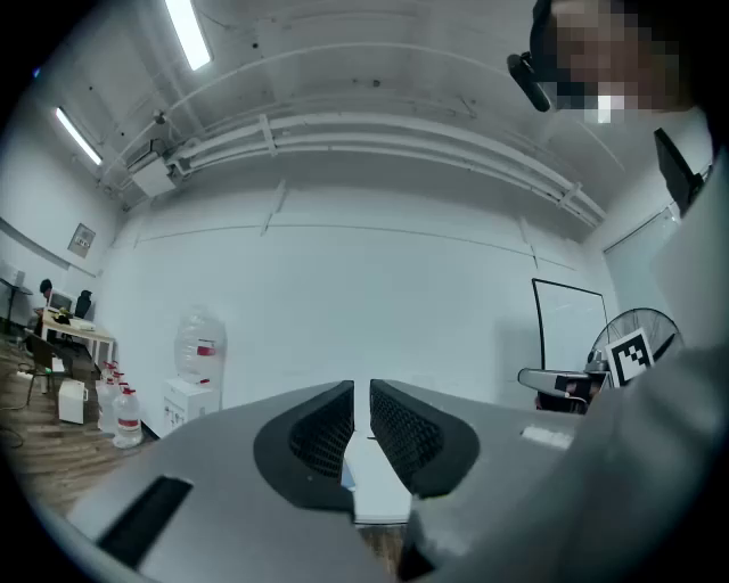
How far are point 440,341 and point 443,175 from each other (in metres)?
1.78

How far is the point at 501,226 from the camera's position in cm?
139.1

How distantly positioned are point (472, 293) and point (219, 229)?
2.35 m

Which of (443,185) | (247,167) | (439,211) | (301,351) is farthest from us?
(247,167)

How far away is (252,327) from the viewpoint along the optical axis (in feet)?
3.47

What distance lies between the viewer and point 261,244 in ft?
4.24

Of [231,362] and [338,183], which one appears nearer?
[231,362]

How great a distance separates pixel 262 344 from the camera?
1019 mm

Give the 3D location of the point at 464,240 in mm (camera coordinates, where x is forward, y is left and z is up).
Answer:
(1300, -847, 427)

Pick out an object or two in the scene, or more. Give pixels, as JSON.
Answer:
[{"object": "table", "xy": [374, 490]}]

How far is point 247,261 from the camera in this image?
1240 millimetres

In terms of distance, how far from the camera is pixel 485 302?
111.5 centimetres

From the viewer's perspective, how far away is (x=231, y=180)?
167.7cm

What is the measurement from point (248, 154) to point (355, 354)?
6.710ft

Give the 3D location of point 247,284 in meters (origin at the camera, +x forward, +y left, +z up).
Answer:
(1.171, 0.883, 0.056)

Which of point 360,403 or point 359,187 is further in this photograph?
point 359,187

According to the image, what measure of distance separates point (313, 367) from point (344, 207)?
4.231 feet

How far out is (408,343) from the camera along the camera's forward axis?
3.367ft
